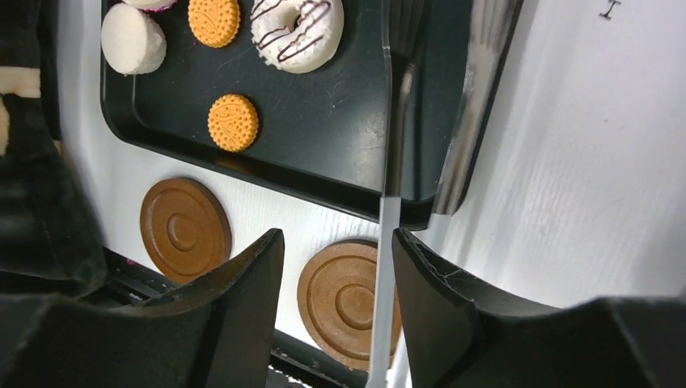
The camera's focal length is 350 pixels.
### Judging by the camera image, is 'the gripper is not to the right of the white cake seen at (132, 36)' true or false?
false

### Using top-left origin pixel coordinates, which of the white cake seen at (132, 36) or the cookie seen at (232, 120) has the minimum vertical coordinate?
the white cake

